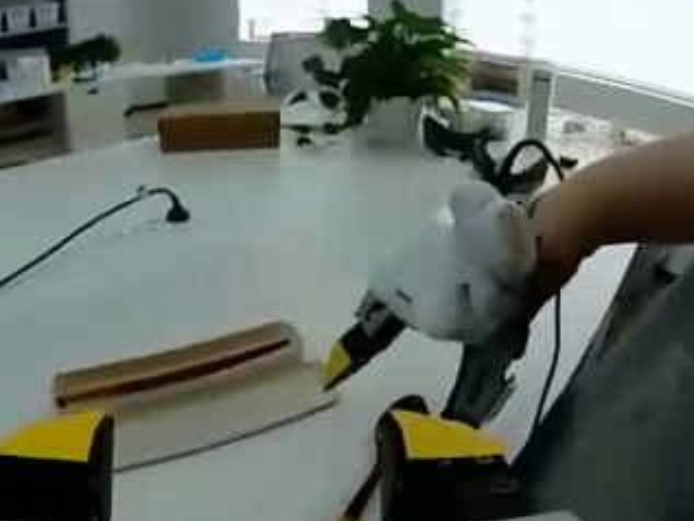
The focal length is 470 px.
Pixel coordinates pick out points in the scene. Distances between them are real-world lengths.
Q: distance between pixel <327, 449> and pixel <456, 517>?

The straight-line distance between pixel <327, 449> and pixel <456, 517> is 11.8 inches.

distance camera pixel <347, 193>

Pixel <347, 193> appears at a camera distance of 33.2 inches.

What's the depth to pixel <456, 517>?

The z-distance from the camera to pixel <456, 517> is 2.8 inches.

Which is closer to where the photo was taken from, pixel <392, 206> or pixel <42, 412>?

Comparing how far pixel <392, 206> and pixel <42, 412> are from the camera, the nearer is pixel <42, 412>.

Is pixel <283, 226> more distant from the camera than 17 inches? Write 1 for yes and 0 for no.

1

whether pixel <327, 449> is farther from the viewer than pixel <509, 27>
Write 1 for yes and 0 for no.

0

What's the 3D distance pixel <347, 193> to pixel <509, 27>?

The estimated distance from pixel <509, 27> to pixel <347, 193> is 80.8 inches.

